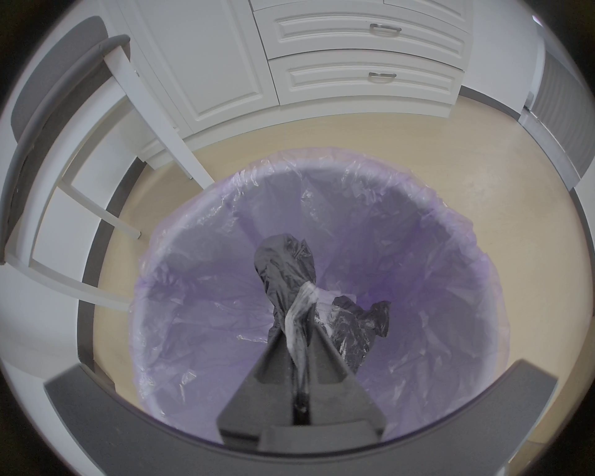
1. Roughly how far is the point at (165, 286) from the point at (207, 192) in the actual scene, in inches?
Best guess: 3.2 inches.
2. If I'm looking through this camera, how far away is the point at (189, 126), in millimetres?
Roughly 526 millimetres from the viewpoint.
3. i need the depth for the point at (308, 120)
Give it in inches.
Close to 22.6 inches.
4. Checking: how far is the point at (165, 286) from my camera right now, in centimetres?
Somewhere near 10.0 centimetres.
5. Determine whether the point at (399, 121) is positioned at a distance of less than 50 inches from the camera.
yes
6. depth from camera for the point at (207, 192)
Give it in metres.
Approximately 0.113 metres.
